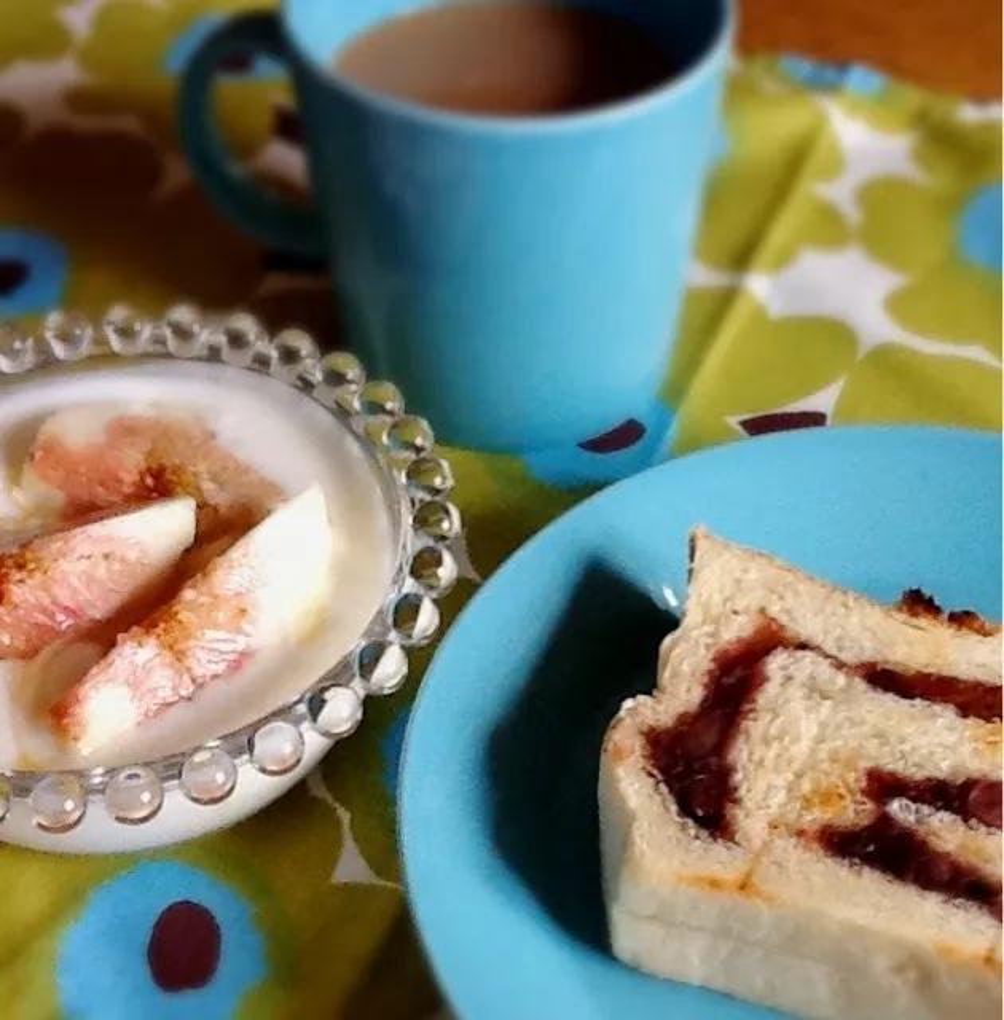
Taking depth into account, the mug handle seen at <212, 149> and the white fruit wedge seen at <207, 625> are 13.0cm apart.
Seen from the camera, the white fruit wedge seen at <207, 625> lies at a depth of 37.9cm.
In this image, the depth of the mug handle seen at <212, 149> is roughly 46.5cm.
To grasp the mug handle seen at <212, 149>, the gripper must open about 2.9cm.
